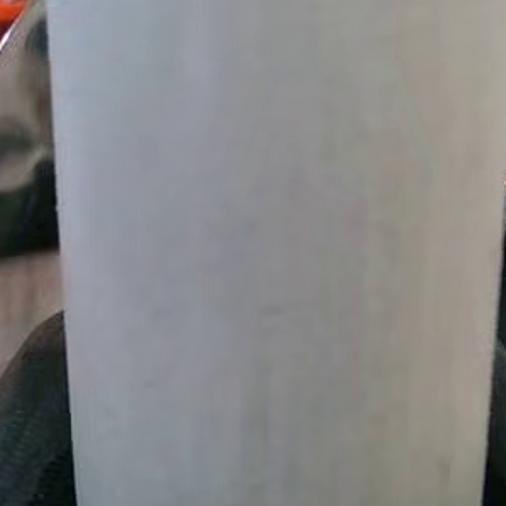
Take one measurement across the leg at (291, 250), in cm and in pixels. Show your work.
Real span: about 3.7 cm
Edges: (61, 250), (501, 250)
Span in pixels = 501 - 61 = 440 px
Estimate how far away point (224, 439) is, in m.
0.052
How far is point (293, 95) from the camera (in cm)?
4.8
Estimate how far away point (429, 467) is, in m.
0.054
